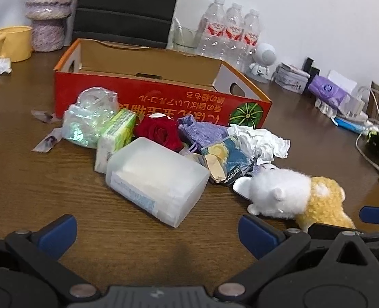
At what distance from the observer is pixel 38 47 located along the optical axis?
0.539 metres

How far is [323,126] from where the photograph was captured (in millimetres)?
637

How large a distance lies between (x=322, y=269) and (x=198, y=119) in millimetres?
319

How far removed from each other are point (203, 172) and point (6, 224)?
188 millimetres

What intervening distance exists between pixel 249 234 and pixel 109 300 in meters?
0.088

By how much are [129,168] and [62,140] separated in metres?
0.117

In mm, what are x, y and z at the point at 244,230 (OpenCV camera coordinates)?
(30, 40, 130)

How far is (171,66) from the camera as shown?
0.534 metres

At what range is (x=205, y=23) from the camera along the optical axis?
68.9 cm

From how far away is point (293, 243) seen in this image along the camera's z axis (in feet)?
0.283

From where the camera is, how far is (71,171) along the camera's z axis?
0.246 metres

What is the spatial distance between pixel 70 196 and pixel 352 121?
2.872 ft

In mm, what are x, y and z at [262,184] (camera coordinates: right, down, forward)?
(77, 32, 261)

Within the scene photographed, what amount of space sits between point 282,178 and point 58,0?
0.620 metres

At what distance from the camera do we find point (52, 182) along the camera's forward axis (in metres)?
0.225

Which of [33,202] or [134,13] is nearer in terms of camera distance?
[33,202]

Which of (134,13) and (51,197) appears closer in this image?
(51,197)

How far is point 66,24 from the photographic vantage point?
1.990 ft

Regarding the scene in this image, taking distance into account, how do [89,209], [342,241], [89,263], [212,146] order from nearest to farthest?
[342,241], [89,263], [89,209], [212,146]

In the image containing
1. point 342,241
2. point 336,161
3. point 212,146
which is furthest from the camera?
point 336,161

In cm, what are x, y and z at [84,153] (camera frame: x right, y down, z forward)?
(-11.9, 0.0, 27.4)

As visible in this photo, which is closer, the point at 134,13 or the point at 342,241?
the point at 342,241

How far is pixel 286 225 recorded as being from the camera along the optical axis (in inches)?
10.57
